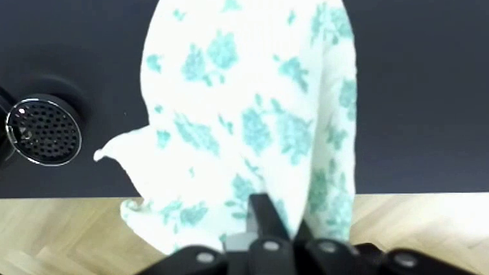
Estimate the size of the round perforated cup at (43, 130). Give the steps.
Real size ~ 8.9 cm
Edges: (6, 130), (79, 130)
Size in pixels = 79 - 6 = 73 px
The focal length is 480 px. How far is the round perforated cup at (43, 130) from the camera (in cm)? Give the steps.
Distance from the camera = focal length * real size / size in pixels = 480 * 8.9 / 73 = 58.5 cm
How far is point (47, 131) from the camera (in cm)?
55.8
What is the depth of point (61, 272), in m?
1.834
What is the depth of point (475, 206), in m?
1.436
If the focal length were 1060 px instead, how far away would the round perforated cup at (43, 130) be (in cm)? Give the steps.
Distance from the camera = focal length * real size / size in pixels = 1060 * 8.9 / 73 = 129.2 cm
